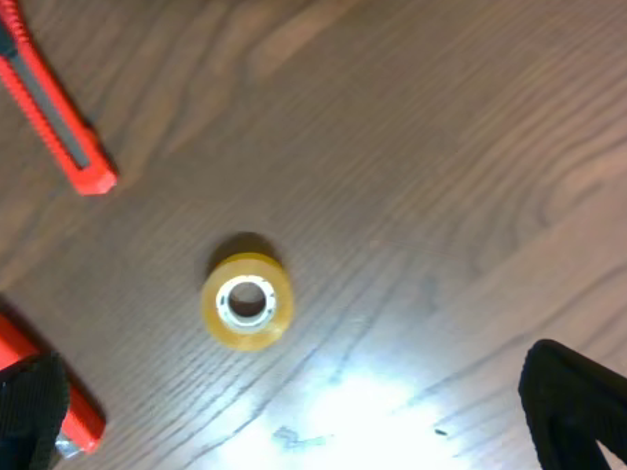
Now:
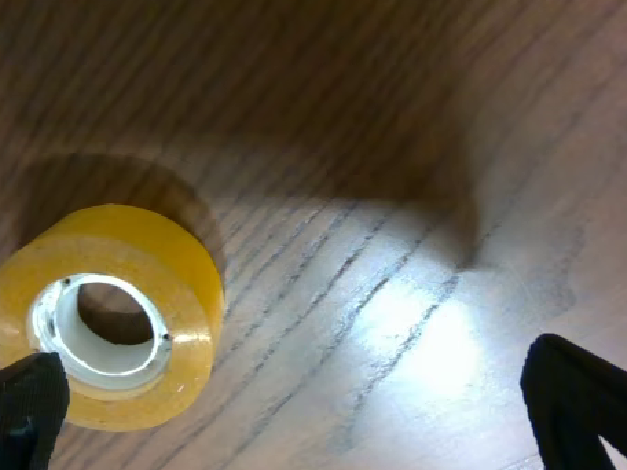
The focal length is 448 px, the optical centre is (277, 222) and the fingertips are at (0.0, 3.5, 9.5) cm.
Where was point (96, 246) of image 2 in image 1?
[243, 262]
